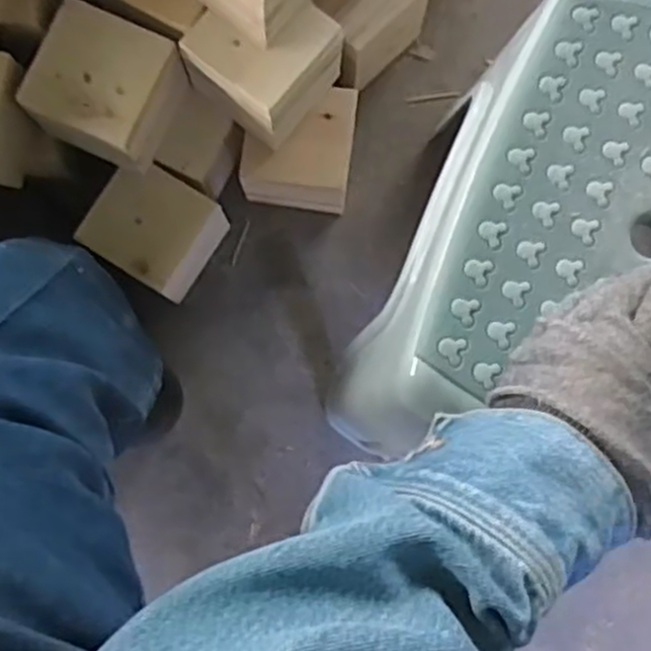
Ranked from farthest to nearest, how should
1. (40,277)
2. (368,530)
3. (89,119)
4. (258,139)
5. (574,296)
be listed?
(258,139), (89,119), (40,277), (574,296), (368,530)

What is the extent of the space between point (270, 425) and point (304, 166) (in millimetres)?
244

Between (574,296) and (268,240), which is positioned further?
(268,240)

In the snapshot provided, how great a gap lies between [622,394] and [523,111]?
0.619ft

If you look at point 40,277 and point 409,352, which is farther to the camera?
point 40,277

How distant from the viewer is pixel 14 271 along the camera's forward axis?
50.0 cm

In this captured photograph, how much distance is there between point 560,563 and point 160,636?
6.20 inches

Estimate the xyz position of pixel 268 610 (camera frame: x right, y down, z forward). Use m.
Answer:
(-0.020, 0.102, 0.269)

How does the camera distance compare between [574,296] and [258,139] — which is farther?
[258,139]

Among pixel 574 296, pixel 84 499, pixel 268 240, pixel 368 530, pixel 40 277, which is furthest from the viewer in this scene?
pixel 268 240

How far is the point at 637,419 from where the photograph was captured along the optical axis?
33.4 cm

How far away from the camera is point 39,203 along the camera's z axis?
2.323 feet

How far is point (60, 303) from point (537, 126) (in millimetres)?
333

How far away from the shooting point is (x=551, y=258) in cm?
43.0

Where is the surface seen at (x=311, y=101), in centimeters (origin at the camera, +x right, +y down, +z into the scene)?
(-1.2, -20.0, 67.1)

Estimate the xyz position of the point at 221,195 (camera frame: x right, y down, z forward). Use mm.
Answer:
(-101, -127, 734)

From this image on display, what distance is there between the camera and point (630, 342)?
34.5 cm

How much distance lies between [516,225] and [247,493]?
396 millimetres

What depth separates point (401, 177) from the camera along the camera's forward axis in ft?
2.44

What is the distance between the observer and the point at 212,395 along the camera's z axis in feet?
2.38

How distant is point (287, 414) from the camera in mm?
721

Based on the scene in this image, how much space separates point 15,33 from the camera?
0.61m

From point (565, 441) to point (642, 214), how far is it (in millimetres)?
176
